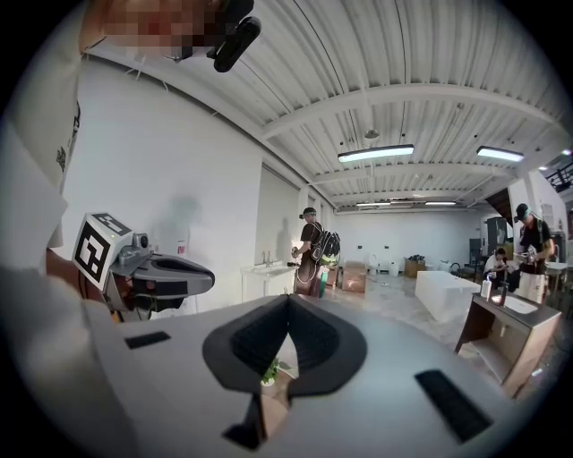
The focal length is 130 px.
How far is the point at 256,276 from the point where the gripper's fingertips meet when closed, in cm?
172.4

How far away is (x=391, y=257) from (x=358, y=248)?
4.591 ft

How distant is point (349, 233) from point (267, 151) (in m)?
4.673

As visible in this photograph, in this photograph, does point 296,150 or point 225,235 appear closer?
point 225,235

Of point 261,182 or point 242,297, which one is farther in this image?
point 261,182

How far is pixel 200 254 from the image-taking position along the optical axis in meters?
1.354

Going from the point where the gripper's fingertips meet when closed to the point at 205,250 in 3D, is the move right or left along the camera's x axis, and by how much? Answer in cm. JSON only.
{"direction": "left", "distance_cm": 93.1}

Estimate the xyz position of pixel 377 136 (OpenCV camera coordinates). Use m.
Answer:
(1.183, -1.219, 1.392)

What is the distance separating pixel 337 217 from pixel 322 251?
4.464 m

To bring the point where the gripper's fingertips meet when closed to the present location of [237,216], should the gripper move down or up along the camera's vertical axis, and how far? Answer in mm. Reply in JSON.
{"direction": "up", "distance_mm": 227}

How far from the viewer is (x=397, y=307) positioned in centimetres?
206.9

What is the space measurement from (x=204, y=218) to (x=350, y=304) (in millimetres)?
3011

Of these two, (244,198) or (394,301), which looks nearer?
(244,198)

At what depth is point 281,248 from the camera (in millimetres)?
2927

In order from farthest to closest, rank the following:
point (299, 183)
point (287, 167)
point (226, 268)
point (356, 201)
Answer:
point (356, 201)
point (299, 183)
point (287, 167)
point (226, 268)

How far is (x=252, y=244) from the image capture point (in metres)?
2.035

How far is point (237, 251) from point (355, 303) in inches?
101.88

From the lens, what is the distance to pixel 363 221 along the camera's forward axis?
5.222 meters

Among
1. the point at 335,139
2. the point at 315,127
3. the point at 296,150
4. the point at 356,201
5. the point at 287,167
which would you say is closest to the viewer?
the point at 315,127

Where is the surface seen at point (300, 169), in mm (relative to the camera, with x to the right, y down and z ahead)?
(294, -1371, 2984)

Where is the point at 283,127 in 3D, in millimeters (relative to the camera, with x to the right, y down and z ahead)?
(-61, -1438, 1664)

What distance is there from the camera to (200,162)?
1322 mm

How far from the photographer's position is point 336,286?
11.939 ft

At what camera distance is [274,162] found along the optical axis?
2.504m

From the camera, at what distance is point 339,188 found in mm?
4395

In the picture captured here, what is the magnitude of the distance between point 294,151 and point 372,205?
370.3cm

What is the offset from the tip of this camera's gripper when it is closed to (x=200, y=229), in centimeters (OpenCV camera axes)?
(-96.5, -4.3, 124.9)
